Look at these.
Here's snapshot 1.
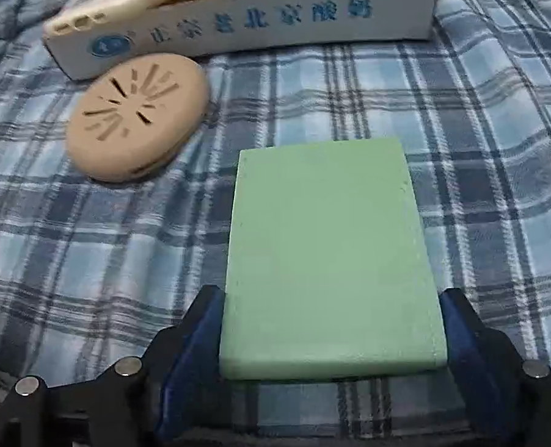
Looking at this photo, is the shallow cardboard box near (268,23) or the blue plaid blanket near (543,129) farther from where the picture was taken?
The shallow cardboard box.
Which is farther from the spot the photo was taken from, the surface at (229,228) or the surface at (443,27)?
The surface at (443,27).
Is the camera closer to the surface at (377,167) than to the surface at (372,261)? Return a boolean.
False
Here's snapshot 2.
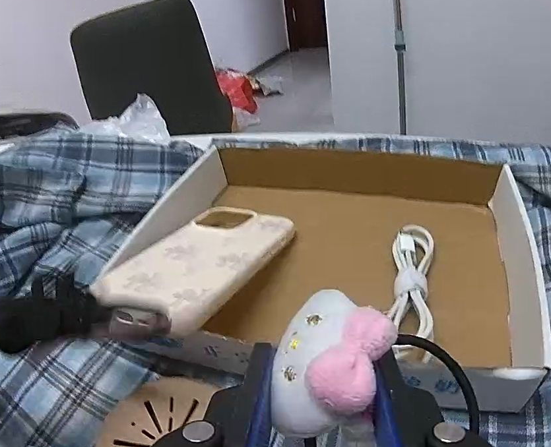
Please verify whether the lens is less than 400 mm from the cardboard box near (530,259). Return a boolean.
True
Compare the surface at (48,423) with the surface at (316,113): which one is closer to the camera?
The surface at (48,423).
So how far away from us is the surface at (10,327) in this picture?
128 mm.
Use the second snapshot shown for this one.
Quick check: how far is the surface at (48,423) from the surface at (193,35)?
1025 mm.
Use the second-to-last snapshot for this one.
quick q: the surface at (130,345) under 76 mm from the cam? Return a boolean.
False
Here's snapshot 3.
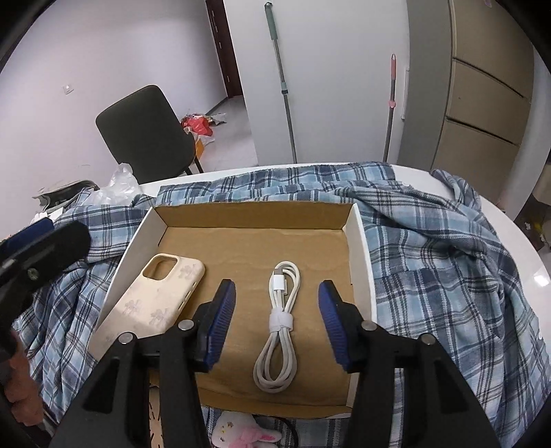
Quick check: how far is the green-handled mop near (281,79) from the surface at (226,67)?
3048 mm.
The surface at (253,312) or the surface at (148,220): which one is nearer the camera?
The surface at (253,312).
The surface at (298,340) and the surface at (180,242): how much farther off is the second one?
84 mm.
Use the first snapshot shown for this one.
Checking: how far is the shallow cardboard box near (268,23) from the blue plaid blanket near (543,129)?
150 mm.
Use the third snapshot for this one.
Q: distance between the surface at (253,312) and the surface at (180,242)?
129 mm.
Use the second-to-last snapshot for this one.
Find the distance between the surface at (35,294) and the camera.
148 mm.
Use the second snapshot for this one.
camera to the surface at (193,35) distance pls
1001 mm.
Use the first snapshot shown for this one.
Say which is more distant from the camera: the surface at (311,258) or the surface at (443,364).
The surface at (311,258).
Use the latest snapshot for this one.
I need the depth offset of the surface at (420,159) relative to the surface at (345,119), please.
-241 mm.
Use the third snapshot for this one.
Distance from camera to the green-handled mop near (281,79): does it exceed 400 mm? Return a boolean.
True
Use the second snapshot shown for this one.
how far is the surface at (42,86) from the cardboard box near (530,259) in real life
1974 mm.
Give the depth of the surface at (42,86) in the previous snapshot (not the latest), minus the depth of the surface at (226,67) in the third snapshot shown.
-1346 mm.
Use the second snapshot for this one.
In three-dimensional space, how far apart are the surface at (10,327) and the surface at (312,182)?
254 mm.
